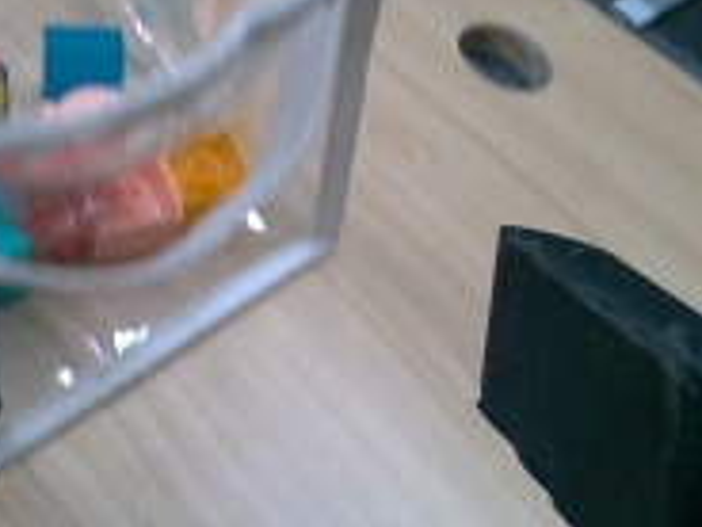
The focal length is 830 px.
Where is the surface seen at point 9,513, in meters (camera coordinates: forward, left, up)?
(0.237, 0.102, -0.075)

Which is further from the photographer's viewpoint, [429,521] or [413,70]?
[413,70]

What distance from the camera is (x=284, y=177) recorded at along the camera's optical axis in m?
0.328

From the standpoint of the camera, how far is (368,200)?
358mm

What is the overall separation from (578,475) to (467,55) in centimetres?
38.1

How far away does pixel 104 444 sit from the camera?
25.9 cm

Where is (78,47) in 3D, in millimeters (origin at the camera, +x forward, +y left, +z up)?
(302, 104, 83)

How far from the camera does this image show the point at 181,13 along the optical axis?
1.256 feet

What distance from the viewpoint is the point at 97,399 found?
0.859 feet

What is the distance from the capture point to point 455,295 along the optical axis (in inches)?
13.59

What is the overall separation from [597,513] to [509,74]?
1.259 ft

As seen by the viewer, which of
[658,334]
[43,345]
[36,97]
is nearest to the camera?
[658,334]

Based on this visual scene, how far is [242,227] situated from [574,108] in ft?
0.651

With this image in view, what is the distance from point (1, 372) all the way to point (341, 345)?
0.401 feet

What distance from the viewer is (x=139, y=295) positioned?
0.292 metres

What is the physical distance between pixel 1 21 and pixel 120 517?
225 mm

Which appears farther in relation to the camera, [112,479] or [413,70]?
[413,70]

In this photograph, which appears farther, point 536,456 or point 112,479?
point 112,479

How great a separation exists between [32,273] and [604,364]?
0.780ft

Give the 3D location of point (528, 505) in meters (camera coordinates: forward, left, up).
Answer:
(0.304, -0.057, -0.082)

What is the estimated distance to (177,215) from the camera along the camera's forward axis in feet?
0.959

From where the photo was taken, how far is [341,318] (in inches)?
12.56

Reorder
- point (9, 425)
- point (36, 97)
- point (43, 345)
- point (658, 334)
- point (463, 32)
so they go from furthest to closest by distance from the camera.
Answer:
point (463, 32)
point (36, 97)
point (43, 345)
point (9, 425)
point (658, 334)
